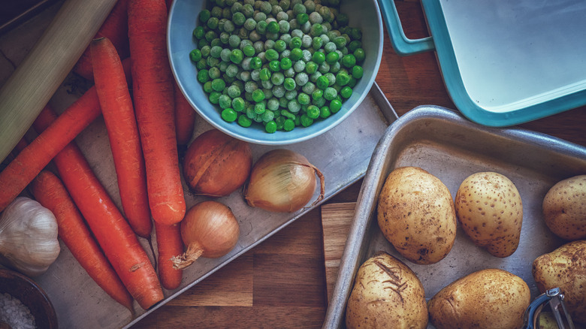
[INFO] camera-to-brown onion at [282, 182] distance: 0.38 m
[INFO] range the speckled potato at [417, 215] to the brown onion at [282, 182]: 0.11 m
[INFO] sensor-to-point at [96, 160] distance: 0.41 m
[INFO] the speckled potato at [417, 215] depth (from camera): 0.35 m
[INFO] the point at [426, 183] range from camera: 0.35 m
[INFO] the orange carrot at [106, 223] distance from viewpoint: 0.39 m
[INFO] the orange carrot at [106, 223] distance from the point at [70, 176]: 0.05 m
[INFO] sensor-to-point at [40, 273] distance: 0.38 m
